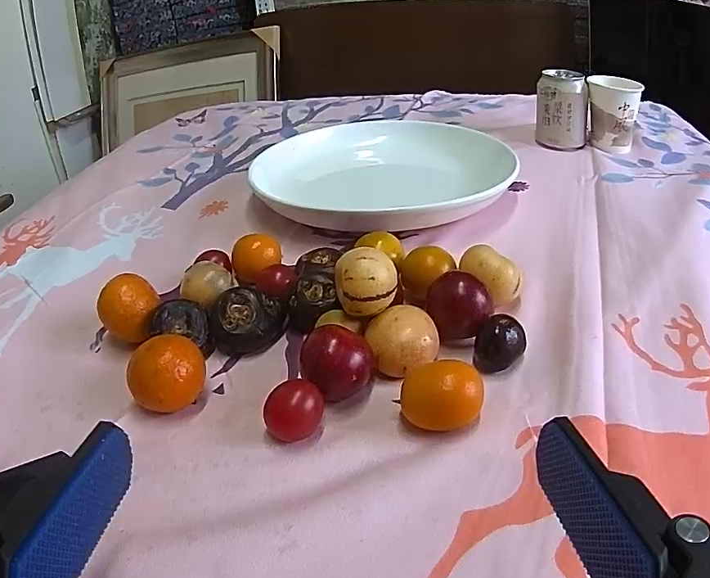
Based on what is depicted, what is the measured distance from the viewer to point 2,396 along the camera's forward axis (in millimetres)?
272

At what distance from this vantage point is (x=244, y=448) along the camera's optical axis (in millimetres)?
242

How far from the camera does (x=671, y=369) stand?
9.98 inches

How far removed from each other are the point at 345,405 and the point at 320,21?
4.267ft

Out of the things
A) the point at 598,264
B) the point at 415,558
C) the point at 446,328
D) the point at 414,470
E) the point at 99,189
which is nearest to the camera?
the point at 415,558

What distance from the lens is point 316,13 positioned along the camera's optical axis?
1.27 m

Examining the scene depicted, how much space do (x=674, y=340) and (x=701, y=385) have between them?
0.04 metres

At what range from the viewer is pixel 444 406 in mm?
231

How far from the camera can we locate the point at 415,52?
1255 millimetres

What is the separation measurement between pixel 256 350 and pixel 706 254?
35.0cm

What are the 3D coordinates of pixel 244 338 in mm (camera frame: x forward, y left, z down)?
(296, 66, 30)

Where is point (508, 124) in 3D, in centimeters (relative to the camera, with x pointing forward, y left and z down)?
(63.6, -20.9, -22.1)

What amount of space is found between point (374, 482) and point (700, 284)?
10.87 inches

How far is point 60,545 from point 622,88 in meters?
0.61

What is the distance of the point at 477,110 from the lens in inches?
27.25

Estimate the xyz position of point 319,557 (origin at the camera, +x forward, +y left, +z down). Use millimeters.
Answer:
(186, 14, 110)

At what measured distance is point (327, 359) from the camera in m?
0.25

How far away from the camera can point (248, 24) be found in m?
1.41

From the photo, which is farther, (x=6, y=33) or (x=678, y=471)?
(x=6, y=33)

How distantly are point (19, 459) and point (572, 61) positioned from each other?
1387mm

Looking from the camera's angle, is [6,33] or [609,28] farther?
[6,33]

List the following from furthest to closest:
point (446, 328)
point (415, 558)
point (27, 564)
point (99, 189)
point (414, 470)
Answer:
point (99, 189) → point (446, 328) → point (414, 470) → point (415, 558) → point (27, 564)

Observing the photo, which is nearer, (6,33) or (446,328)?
(446,328)
